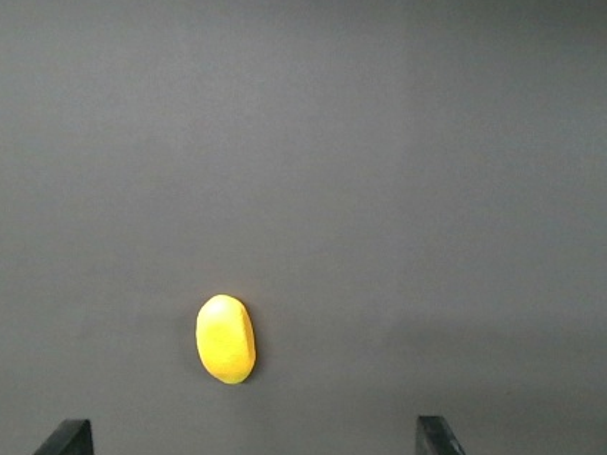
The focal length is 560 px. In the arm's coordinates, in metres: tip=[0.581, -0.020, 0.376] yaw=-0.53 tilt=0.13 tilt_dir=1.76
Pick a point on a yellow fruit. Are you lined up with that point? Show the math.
Yellow fruit: pixel (226, 336)
Where the gripper would land: (310, 270)
Error right in the picture ≈ -0.077 m
Error up in the picture ≈ -0.059 m
Picture right, in the arm's axes = (cos(yaw), sin(yaw)) = (cos(-0.53), sin(-0.53)) = (0.863, -0.506)
Picture up, in the arm's axes = (-sin(yaw), cos(yaw)) = (0.506, 0.863)
Move = error right · picture right + error up · picture up = -0.077 · (0.863, -0.506) + (-0.059) · (0.506, 0.863) = (-0.096, -0.012) m
New position = tip + move = (0.581, -0.020) + (-0.096, -0.012) = (0.485, -0.032) m
Length of the move = √((-0.096)² + (-0.012)²) = 0.097 m
Lined up (within 0.02 m)? 0.097 ≥ 0.02, so no
